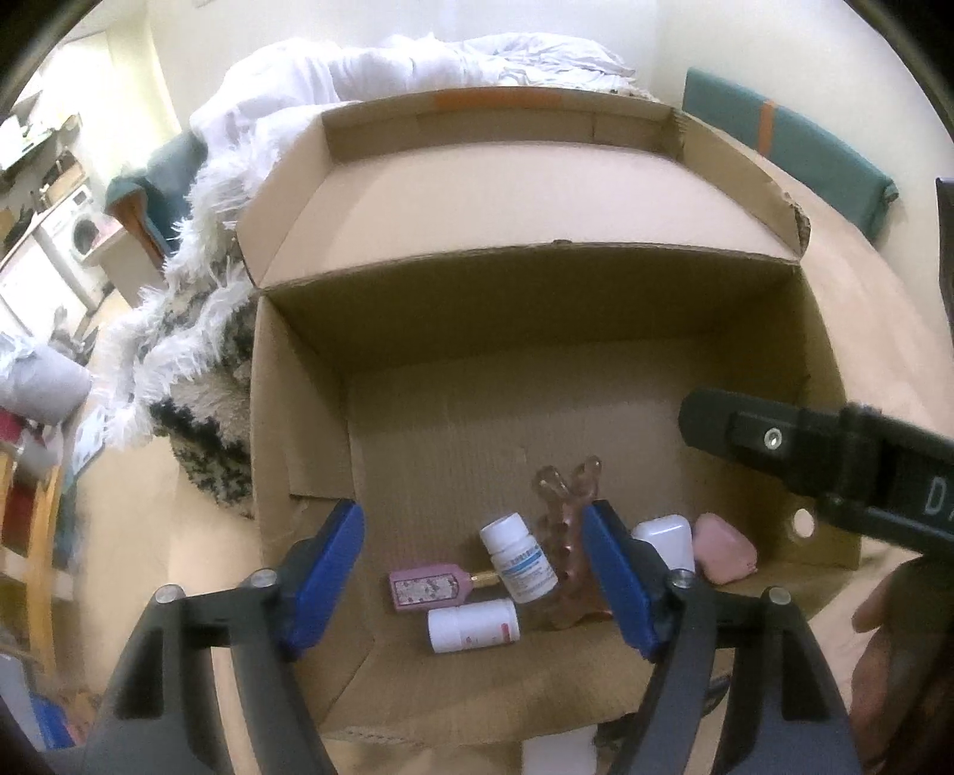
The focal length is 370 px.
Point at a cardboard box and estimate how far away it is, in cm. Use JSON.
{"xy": [501, 284], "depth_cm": 15.0}
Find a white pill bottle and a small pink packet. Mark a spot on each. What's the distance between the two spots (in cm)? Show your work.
White pill bottle: pixel (518, 558), depth ≈ 17.6 cm
Small pink packet: pixel (727, 555), depth ≈ 17.5 cm
Offset in the image plane ≈ 13.6 cm
Depth offset = 17.6 - 17.5 = 0.1 cm
Total distance = sqrt(offset in the image plane^2 + depth offset^2) = sqrt(13.6^2 + 0.1^2) = 13.6 cm
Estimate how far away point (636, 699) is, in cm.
9.5
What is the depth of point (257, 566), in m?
0.202
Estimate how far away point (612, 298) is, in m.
0.171
